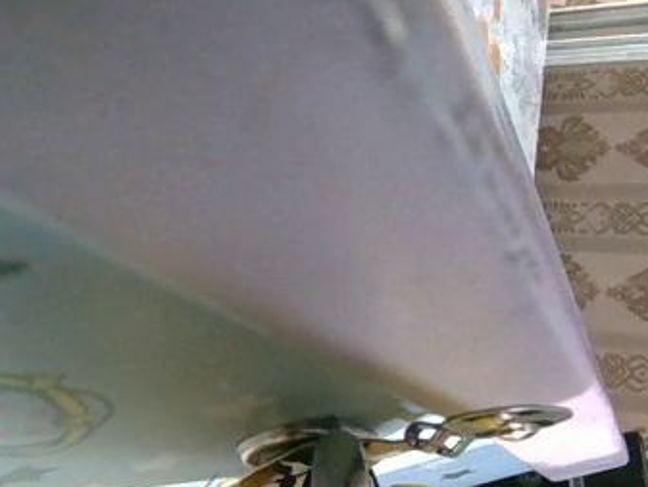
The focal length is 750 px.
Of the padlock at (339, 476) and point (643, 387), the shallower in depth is the padlock at (339, 476).
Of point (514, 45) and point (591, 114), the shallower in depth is point (514, 45).
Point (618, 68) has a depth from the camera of 73.4 centimeters.
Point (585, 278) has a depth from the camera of 68.6 centimeters.
